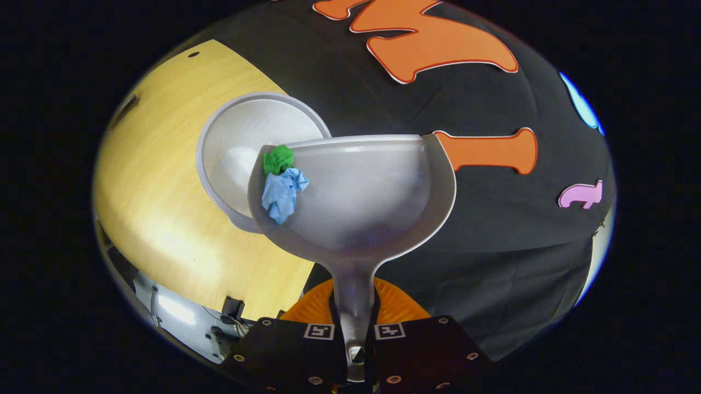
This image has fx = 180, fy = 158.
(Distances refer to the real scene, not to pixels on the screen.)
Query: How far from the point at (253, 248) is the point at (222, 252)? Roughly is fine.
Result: around 4 inches
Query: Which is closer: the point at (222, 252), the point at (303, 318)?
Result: the point at (303, 318)
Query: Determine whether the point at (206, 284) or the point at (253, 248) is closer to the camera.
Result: the point at (206, 284)
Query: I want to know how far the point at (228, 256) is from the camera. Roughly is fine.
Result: around 14 inches
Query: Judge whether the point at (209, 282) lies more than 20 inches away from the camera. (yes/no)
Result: no
